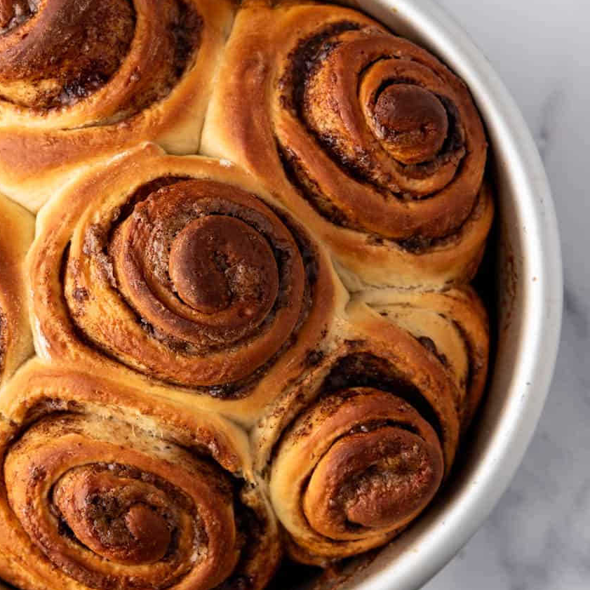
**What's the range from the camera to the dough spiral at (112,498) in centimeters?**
53.5

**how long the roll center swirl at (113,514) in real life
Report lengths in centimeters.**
3.5

